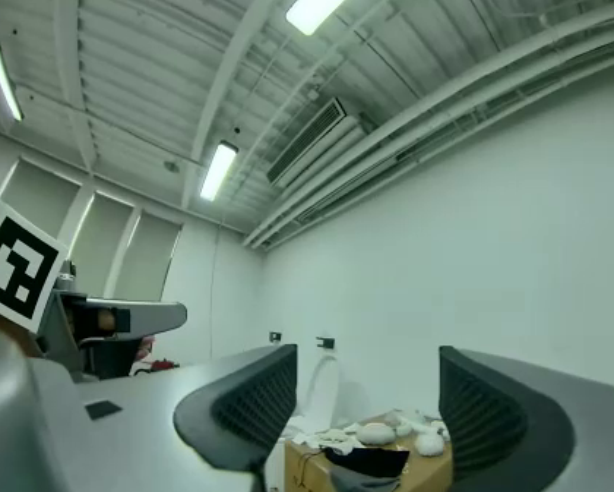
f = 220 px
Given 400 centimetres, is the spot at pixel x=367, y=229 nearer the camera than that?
yes
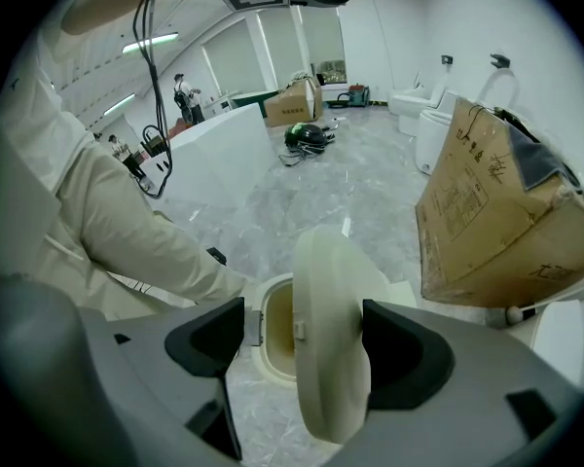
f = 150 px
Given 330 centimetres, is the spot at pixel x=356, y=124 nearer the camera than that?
yes
